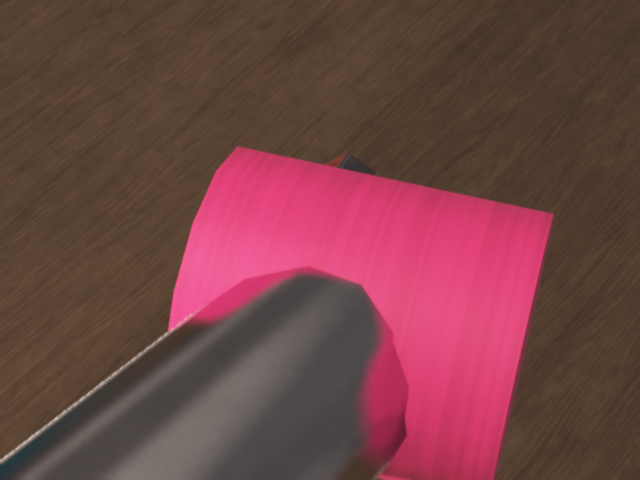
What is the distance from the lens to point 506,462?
182.4 centimetres

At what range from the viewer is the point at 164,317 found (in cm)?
198.0

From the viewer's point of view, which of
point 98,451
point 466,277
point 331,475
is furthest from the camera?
point 466,277

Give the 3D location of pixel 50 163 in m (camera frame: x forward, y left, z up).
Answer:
(2.171, 0.442, 0.125)

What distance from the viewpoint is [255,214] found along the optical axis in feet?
1.487

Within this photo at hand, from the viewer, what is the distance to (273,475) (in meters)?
0.379

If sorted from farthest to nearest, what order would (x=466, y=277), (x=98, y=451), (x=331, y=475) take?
(x=466, y=277) → (x=331, y=475) → (x=98, y=451)

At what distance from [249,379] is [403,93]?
6.233 feet

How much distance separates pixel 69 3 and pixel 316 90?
0.503 metres

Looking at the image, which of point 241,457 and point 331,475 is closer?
point 241,457

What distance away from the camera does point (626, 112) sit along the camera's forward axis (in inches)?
87.78

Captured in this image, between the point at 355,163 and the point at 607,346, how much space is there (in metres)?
1.388

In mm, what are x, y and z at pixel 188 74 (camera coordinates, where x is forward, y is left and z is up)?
(2295, 228, 287)

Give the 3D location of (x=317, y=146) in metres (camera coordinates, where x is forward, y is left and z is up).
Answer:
(2.189, 0.004, 0.154)

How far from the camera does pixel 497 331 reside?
429 mm

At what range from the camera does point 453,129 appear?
220.9cm

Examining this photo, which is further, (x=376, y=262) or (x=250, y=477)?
(x=376, y=262)

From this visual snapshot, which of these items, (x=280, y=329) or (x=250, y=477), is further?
(x=280, y=329)

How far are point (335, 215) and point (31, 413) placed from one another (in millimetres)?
1508

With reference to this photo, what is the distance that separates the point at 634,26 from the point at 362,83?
19.91 inches

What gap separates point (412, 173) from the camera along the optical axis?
2.150m

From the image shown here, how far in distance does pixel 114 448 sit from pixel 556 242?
1753 millimetres

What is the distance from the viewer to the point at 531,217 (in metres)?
0.461
